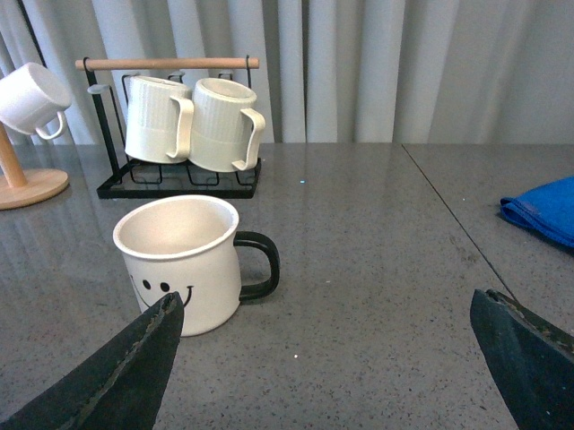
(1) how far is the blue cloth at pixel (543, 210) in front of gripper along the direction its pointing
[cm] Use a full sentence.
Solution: The fingertips would draw even with the blue cloth at pixel (543, 210) after a forward move of 27.7 cm.
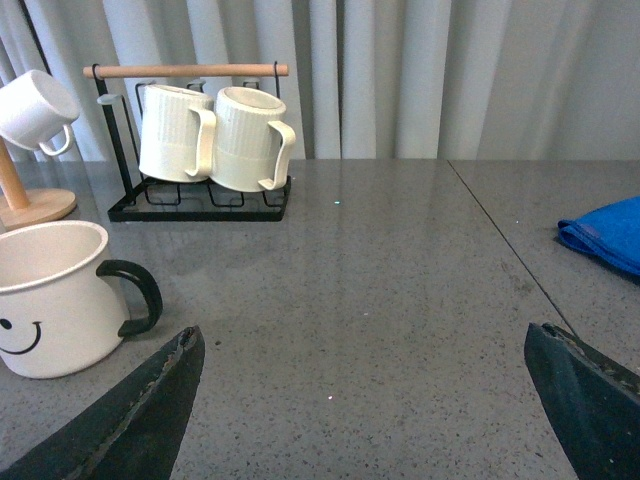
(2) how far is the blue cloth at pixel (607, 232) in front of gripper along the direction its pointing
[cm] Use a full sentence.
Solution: The fingertips would draw even with the blue cloth at pixel (607, 232) after a forward move of 27.9 cm.
